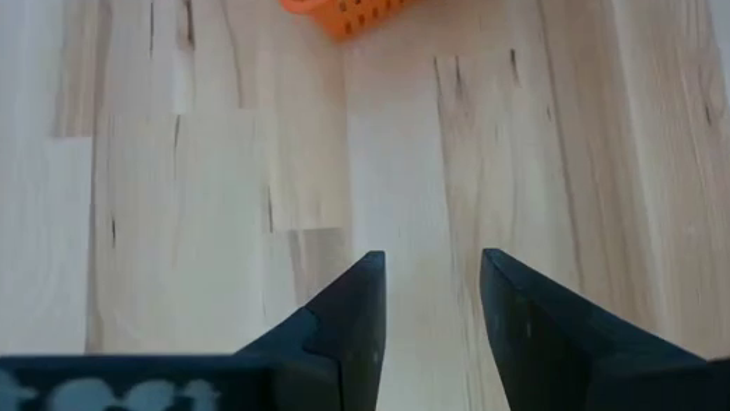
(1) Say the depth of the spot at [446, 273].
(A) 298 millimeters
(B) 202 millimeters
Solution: B
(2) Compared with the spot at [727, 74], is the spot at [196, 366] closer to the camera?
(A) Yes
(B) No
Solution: A
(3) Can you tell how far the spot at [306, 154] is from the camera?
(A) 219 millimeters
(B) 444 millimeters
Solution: A
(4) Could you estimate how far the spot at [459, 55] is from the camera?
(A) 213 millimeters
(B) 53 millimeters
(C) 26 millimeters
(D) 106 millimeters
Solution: A
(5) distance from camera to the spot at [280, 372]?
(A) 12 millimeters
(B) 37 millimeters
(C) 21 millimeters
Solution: B
